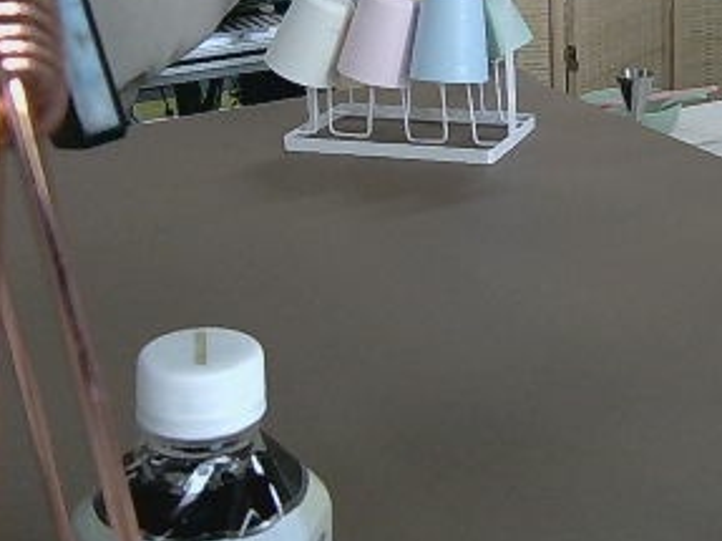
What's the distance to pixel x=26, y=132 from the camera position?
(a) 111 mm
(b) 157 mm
b
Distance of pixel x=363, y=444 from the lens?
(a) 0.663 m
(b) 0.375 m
a
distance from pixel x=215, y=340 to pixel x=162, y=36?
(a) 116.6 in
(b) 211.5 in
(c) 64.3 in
c
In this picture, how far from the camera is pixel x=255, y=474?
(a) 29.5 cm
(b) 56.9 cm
a
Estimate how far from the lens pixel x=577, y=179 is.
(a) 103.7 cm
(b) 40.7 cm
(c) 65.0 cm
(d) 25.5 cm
a
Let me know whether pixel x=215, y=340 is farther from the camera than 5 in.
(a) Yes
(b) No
a
